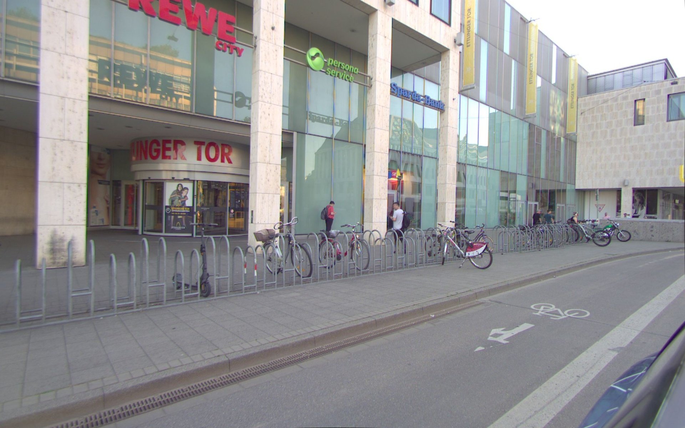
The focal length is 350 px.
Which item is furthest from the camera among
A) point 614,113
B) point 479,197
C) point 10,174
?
point 614,113

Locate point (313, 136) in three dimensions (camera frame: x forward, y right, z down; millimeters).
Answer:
(16202, -1123, -3252)

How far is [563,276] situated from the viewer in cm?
840

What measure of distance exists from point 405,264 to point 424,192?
41.1 ft

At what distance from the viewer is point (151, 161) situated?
14965 mm

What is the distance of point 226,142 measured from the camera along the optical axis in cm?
1558

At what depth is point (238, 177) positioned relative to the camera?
1634 cm

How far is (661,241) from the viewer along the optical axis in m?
18.0

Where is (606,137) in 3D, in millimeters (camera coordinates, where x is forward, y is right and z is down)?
(37100, 28171, -7308)

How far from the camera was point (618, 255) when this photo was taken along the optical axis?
12.0 meters

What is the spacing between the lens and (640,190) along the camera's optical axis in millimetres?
37433

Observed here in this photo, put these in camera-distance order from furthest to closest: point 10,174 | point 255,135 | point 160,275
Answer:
point 10,174 > point 255,135 > point 160,275

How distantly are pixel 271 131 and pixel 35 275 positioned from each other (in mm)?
6721

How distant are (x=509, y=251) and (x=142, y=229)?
1531cm

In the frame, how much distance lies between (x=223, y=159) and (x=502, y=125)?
859 inches

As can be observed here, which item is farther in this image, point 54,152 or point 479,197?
point 479,197

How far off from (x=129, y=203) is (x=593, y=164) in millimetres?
43340

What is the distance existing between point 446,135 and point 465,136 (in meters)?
7.82

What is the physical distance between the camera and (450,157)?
17418 millimetres

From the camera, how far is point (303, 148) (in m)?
15.8

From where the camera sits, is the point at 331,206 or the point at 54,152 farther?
the point at 331,206

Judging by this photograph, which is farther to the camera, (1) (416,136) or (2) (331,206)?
(1) (416,136)

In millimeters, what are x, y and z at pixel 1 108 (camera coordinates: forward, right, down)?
(11199, -10643, -3096)
